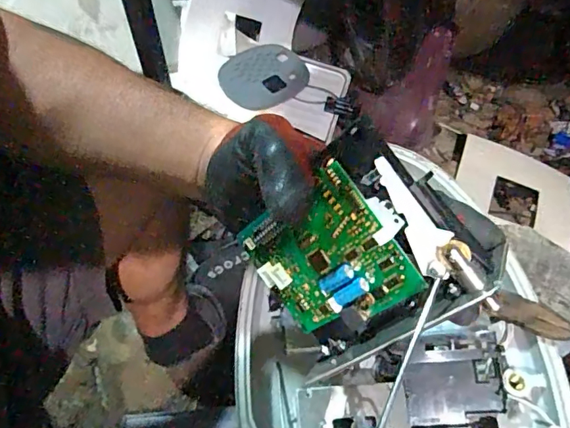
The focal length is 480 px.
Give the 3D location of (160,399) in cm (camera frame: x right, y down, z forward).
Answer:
(-20.9, 31.0, 80.2)

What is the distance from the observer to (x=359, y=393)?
0.424 m

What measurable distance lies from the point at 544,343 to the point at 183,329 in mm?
511

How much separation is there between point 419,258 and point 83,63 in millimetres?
277

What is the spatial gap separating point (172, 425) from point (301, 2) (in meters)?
0.849

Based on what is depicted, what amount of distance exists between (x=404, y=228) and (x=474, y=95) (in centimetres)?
110.9

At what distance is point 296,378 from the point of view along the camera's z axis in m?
0.455

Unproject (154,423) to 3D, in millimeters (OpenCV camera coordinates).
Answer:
(-209, 338, 773)

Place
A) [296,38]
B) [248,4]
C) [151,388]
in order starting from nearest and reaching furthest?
1. [151,388]
2. [248,4]
3. [296,38]

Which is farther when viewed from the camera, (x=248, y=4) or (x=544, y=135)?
(x=544, y=135)

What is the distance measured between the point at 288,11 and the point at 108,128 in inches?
31.56

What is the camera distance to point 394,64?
42.00 inches

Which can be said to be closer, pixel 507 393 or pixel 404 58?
pixel 507 393

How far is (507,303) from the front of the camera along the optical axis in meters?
0.428

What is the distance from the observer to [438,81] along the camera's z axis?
1.218 metres

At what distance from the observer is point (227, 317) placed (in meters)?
0.728

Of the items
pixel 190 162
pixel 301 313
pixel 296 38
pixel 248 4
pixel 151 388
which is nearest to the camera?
pixel 301 313

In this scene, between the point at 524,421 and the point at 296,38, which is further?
the point at 296,38

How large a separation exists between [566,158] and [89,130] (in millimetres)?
1061

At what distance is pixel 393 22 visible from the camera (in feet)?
3.216

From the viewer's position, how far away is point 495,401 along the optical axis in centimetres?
41.6

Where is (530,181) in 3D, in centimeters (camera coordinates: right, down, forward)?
(51.6, -6.8, 99.6)

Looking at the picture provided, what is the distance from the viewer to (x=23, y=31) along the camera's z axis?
0.348 m
